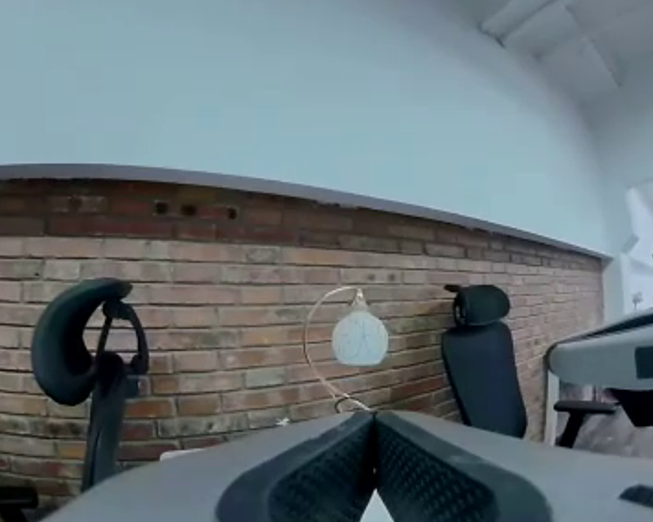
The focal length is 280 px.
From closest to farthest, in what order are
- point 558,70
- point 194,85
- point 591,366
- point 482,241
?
point 591,366 < point 194,85 < point 482,241 < point 558,70

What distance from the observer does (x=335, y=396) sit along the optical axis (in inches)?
31.45

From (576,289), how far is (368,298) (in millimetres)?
1851

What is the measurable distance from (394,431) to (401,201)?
0.823 metres

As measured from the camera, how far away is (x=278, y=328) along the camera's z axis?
2.567 ft

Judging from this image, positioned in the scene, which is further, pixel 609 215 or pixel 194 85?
pixel 609 215

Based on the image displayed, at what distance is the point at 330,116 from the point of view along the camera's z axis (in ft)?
2.576

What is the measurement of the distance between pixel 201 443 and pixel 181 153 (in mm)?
739

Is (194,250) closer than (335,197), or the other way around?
(194,250)

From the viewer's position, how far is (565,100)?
173.6 cm

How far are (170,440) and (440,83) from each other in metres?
1.571

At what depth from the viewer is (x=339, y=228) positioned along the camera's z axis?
899mm

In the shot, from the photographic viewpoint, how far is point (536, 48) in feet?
5.160

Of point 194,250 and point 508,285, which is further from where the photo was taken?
point 508,285

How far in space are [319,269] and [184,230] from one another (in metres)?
0.397

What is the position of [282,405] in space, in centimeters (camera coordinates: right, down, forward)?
(-13.7, 41.3, 74.6)

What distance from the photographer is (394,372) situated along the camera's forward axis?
0.895 meters

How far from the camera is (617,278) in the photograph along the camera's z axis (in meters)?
1.742

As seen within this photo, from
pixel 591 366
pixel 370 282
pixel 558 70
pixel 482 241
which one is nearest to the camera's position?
pixel 591 366

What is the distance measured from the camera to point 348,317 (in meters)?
0.628

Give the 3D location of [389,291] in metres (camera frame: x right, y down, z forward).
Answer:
(0.215, 0.105, 0.935)

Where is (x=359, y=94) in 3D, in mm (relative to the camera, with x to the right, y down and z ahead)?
(93, -549, 838)

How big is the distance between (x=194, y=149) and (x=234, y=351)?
52.3cm
